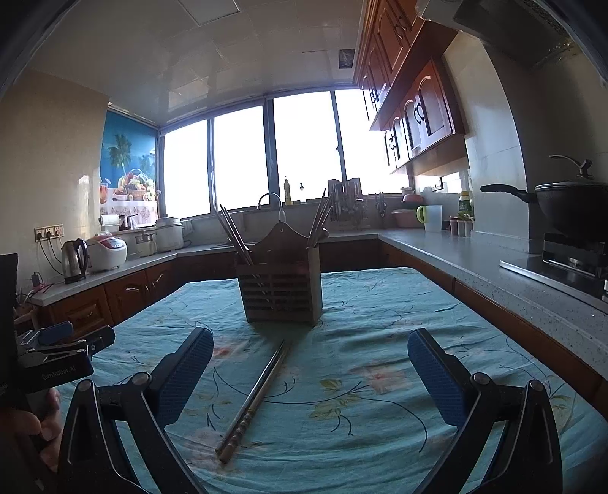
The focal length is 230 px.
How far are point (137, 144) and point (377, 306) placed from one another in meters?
2.66

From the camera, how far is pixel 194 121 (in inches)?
80.40

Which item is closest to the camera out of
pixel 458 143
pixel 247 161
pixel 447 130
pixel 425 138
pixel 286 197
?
pixel 447 130

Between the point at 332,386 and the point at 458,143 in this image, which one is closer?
the point at 332,386

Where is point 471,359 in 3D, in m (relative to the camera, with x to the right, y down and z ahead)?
(0.208, 0.126, 0.227)

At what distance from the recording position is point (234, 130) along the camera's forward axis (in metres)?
2.08

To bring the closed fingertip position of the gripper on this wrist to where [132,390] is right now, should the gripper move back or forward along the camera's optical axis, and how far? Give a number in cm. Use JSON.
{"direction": "back", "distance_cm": 7.8}

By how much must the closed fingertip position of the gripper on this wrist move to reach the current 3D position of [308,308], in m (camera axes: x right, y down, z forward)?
(-0.002, 0.047, 0.275)

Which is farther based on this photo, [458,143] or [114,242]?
[114,242]

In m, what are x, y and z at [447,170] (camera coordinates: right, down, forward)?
(0.958, -0.627, 1.332)

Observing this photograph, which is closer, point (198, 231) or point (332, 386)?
point (332, 386)

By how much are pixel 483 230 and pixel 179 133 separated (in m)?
2.90

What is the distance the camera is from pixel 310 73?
1.66m

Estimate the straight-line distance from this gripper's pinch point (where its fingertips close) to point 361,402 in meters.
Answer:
0.14

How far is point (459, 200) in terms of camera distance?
1.11m

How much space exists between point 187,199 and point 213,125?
0.86m

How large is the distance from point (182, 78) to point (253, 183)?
128.6 centimetres

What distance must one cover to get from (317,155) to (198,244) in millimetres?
1413

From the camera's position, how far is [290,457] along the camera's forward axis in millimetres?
145

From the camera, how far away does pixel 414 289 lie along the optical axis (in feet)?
1.69

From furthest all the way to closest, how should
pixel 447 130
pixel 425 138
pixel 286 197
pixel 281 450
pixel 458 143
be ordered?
pixel 286 197
pixel 425 138
pixel 458 143
pixel 447 130
pixel 281 450

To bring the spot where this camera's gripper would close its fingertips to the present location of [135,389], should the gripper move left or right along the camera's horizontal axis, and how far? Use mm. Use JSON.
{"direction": "left", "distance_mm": 58}

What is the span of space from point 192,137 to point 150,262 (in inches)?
64.21

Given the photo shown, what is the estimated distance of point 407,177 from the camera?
1.99 meters

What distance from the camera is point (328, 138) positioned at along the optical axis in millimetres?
2023

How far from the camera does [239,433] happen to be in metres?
0.17

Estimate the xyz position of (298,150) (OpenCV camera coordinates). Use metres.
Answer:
(-0.099, -1.053, 2.067)
